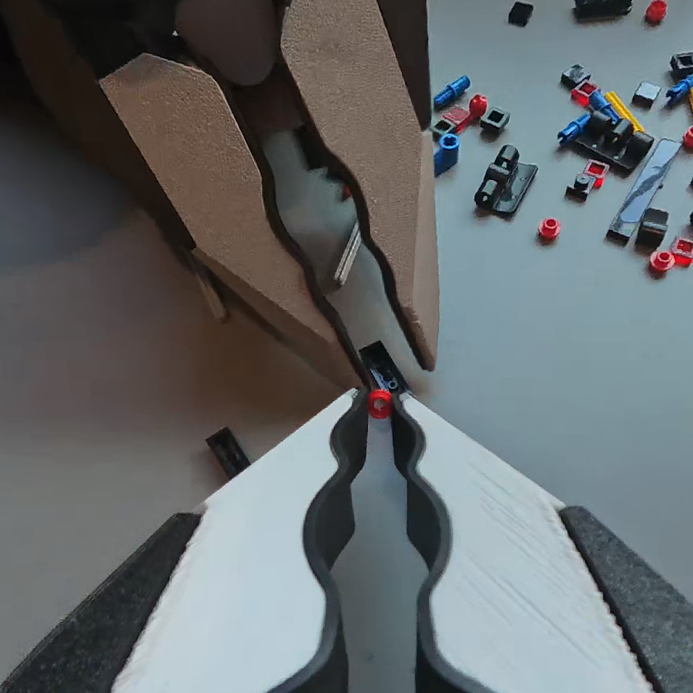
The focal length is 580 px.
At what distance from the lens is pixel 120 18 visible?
0.509 ft

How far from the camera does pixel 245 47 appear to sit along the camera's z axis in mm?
177

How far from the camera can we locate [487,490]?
96 millimetres

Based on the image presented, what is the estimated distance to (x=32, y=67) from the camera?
153 mm

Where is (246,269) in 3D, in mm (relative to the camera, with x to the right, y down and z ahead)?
(-25, -18, 163)

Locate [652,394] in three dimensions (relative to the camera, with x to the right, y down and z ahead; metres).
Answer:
(0.096, 0.016, 0.175)

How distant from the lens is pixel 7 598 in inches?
6.50

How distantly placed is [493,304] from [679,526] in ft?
0.296

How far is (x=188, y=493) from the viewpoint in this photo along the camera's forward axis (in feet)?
0.577

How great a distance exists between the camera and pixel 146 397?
0.641 ft

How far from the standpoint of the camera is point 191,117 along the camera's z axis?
156 mm

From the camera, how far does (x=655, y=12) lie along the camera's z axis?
0.256 m

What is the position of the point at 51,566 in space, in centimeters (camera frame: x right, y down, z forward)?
(-8.6, 6.6, 16.9)
